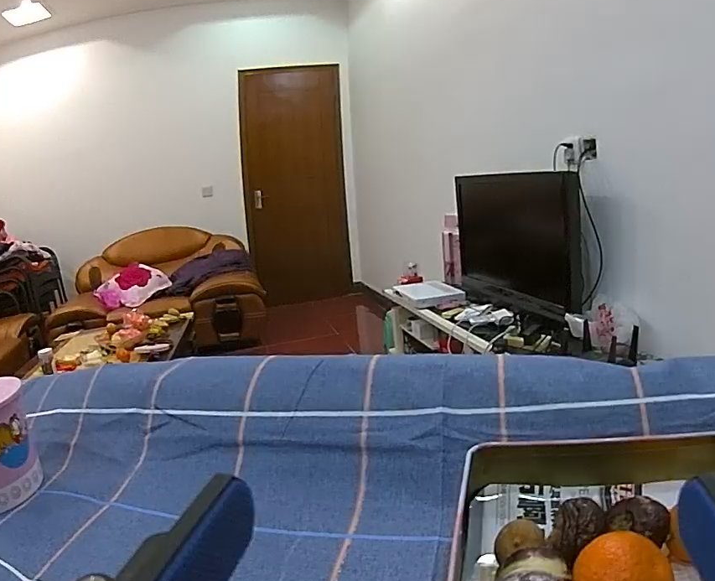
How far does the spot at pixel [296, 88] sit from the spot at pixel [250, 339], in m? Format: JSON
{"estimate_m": 2.28}

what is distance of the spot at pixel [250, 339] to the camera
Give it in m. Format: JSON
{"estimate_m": 3.38}

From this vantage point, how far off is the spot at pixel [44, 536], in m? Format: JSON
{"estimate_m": 0.28}

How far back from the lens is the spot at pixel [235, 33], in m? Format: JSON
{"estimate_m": 4.08}

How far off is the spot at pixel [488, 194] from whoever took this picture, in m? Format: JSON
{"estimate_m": 1.91}

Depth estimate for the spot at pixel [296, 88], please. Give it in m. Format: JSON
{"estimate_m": 4.29}

